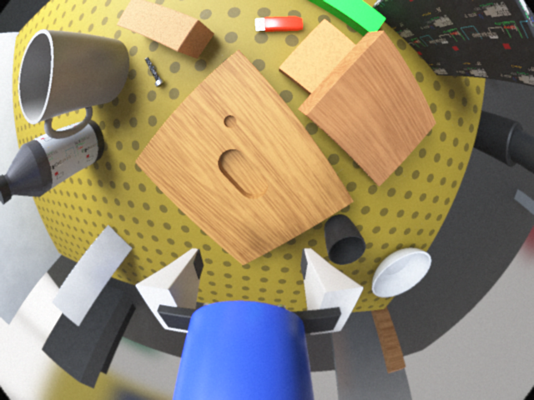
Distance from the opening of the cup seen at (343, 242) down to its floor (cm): 4
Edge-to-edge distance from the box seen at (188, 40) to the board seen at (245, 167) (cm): 3
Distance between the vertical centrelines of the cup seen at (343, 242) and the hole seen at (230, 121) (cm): 19
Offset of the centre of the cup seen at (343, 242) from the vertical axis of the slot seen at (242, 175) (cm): 15
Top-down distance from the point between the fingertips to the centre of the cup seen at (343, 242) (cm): 12
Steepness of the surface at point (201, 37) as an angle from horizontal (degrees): 90
